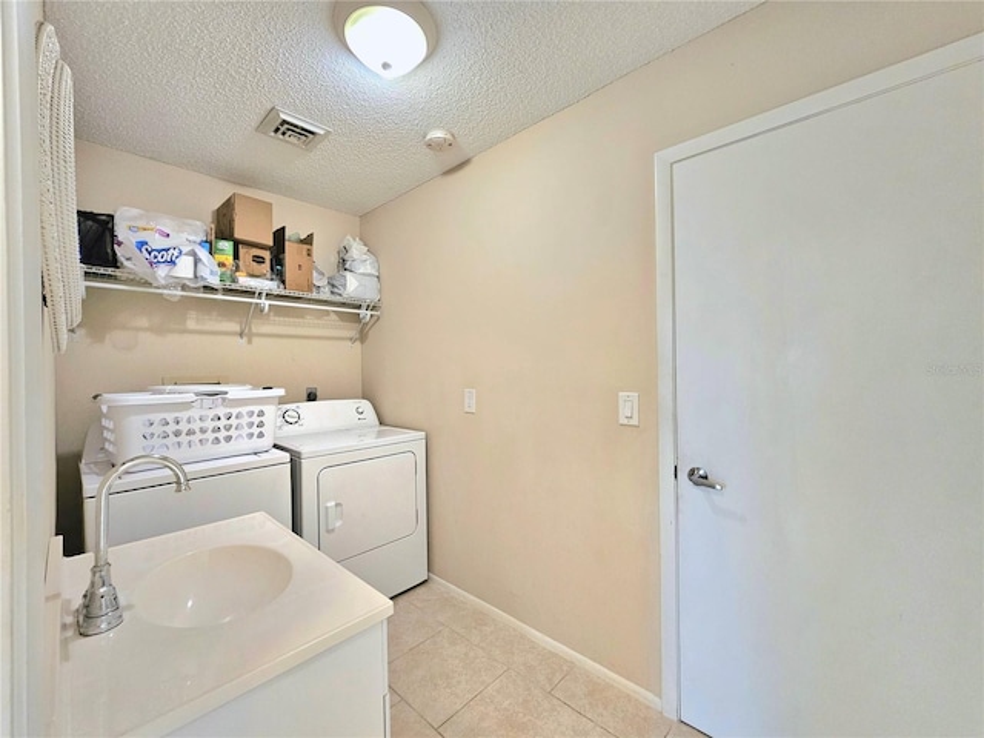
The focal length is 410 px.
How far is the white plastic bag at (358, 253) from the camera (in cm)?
266.6
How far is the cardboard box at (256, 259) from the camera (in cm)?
223.0
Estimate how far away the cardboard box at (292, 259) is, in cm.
235.9
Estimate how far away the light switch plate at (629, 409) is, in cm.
157.3
